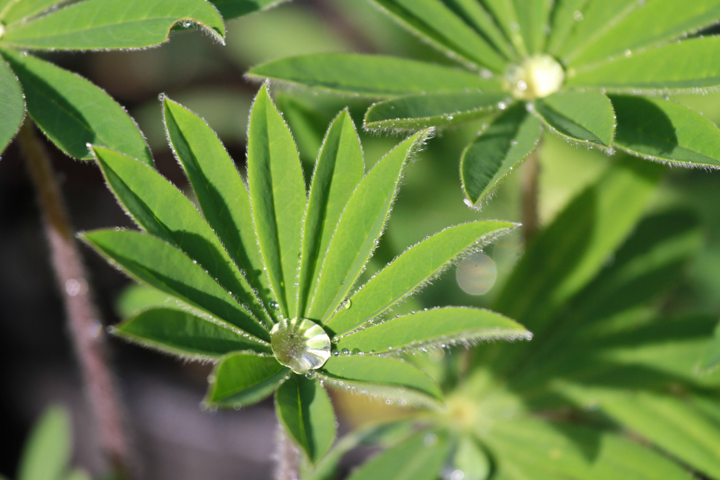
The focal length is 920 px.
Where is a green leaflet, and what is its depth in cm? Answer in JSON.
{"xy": [371, 75], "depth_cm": 13.5}
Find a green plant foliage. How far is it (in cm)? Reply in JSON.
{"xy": [291, 272], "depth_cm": 12.1}
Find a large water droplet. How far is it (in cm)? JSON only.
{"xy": [300, 344], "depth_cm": 11.6}
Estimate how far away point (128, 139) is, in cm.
11.9
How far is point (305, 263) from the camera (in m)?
0.12
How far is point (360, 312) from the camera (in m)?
0.12
